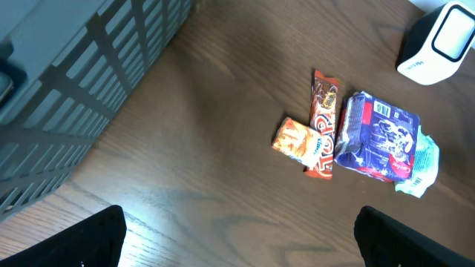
Prompt: Does the end effector need a leftward or rightward shift to align with the packet near column 323, row 84?
A) left B) right
Response: B)

Prompt: I'd like the distance from the camera to the grey slatted basket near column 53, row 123.
A) 10cm B) 17cm
Response: B)

Prompt: For alignment with the grey slatted basket, is a rightward move of the end effector required?
A) Yes B) No
Response: B)

